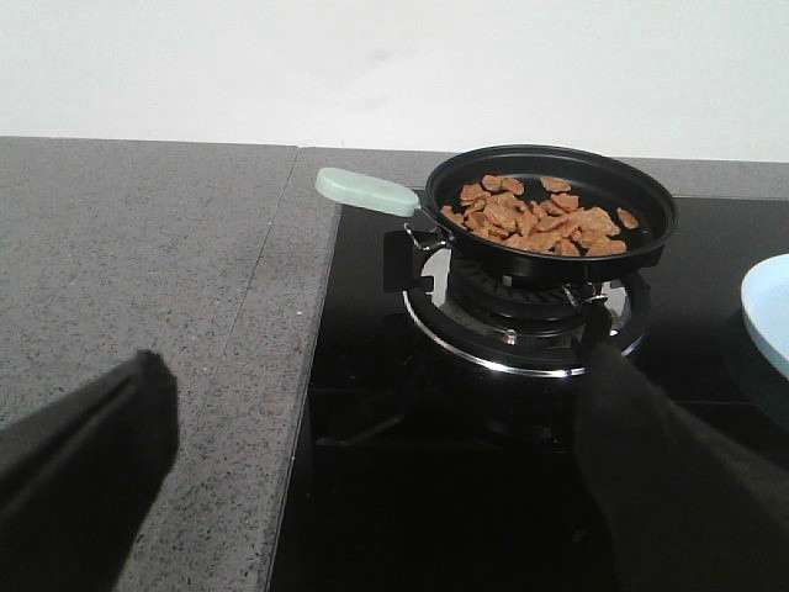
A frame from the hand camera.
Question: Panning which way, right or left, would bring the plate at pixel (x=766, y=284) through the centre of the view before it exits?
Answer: Right

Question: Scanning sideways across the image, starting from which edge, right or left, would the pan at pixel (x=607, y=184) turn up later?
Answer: Left

